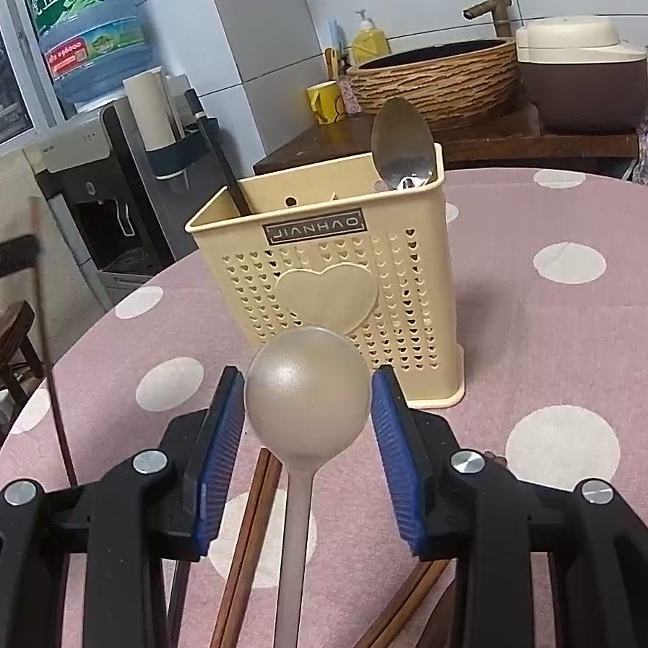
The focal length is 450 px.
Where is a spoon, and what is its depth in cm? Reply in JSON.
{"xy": [401, 136], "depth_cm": 24.3}
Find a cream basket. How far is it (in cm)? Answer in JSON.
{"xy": [333, 253], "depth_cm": 22.6}
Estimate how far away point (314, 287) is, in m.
0.240
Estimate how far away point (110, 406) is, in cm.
36.9
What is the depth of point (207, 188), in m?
1.085
